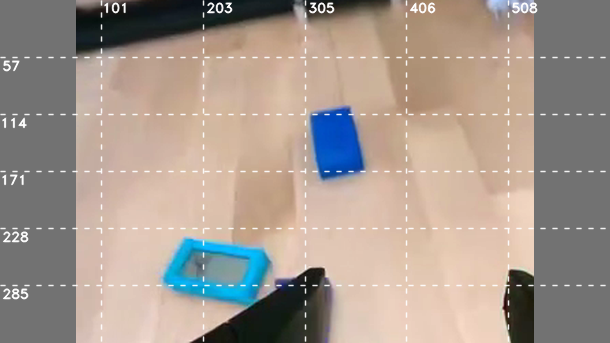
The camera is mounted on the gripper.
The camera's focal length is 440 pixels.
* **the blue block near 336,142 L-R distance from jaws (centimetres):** left: 4
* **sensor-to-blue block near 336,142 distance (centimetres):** 34
